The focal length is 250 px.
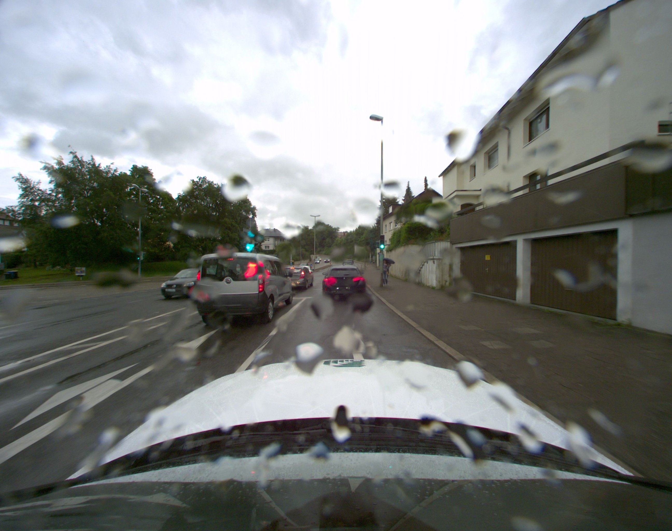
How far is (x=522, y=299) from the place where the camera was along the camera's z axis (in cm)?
846

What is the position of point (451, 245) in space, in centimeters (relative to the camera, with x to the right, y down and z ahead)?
(625, -104, 1422)

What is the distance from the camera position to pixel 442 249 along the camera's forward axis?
15.5 metres

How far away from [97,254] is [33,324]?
3489 cm

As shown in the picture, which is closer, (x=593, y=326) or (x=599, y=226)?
(x=593, y=326)

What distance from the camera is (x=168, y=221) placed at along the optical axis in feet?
158

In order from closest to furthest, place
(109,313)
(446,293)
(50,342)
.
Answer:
(50,342), (109,313), (446,293)

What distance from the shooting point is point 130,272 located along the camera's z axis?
41.8 m

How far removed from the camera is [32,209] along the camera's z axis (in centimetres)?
3055

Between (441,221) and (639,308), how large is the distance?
36.9ft

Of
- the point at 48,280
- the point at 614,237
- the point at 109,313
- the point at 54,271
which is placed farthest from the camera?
the point at 54,271

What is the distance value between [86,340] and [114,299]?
848 centimetres

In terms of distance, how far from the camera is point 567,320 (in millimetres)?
6093

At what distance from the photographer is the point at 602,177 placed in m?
5.93

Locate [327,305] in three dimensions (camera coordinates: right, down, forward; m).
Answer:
(-0.53, 1.59, 9.81)

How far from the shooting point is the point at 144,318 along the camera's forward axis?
7.36 meters

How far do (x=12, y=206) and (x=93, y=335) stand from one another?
42.5 m

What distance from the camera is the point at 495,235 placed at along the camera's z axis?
9685 millimetres

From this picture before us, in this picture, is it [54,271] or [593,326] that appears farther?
[54,271]

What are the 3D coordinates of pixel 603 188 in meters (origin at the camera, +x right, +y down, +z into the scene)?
(6.18, -1.75, 5.91)

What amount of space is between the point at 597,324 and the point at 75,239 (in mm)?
46858

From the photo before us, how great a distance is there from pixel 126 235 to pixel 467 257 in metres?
45.0

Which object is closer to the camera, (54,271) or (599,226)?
(599,226)
